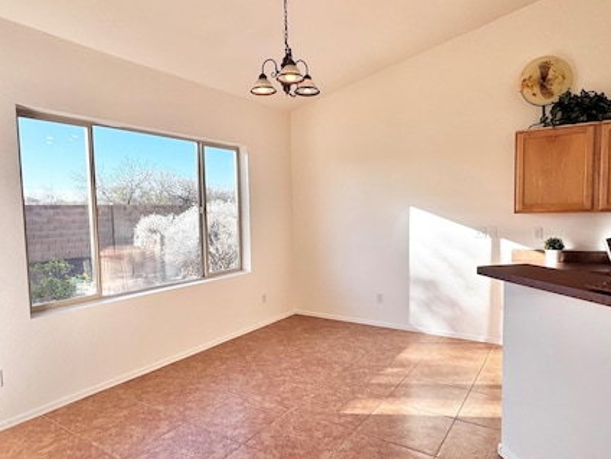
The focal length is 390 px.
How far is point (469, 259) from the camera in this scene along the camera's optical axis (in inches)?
172

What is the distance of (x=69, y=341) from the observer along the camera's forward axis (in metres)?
2.97

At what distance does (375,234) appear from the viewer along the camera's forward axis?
195 inches

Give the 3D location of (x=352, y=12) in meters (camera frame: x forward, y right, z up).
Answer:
(3.36, 0.39, 1.83)

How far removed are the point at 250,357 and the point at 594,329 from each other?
296cm

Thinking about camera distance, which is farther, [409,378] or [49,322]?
[409,378]

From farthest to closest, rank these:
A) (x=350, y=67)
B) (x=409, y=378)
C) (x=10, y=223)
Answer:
1. (x=350, y=67)
2. (x=409, y=378)
3. (x=10, y=223)

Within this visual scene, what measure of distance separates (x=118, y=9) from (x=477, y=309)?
4.35m

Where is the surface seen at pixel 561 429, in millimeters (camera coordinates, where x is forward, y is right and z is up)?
(1925, 1250, -983)

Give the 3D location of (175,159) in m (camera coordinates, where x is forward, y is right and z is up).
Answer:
(3.96, -1.35, 0.71)

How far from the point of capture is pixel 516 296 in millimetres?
2226

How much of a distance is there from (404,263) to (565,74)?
2.44 meters

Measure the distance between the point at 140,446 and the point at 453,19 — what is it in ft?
14.7

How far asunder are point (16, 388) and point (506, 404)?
325 cm

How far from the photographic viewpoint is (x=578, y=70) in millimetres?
3731

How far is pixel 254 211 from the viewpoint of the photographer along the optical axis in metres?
4.86

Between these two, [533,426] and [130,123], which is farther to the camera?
[130,123]

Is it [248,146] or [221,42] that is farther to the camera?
[248,146]

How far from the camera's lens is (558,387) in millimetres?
1945

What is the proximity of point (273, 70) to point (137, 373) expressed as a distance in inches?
129

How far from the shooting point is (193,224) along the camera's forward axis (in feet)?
13.8

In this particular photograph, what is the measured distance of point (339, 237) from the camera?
520 cm

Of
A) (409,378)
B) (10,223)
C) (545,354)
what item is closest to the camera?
(545,354)
